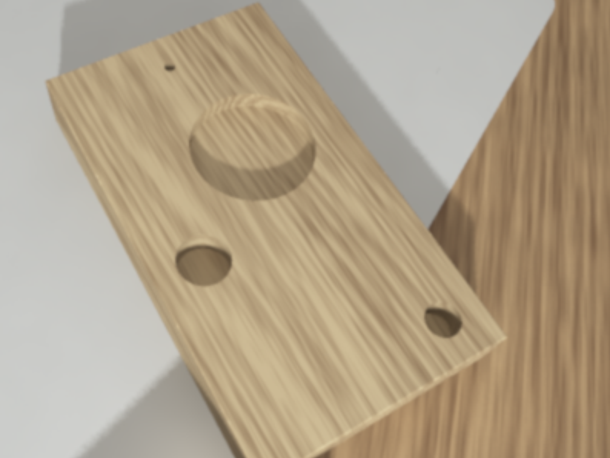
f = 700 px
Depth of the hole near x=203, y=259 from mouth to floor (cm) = 1.2
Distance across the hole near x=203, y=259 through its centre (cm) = 1.9
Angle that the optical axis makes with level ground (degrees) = 62
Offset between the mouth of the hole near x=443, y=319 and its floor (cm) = 1.2
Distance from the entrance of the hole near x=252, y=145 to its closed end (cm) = 0.8
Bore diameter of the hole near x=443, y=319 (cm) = 1.3
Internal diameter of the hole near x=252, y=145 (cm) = 4.8
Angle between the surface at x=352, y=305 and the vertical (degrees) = 90
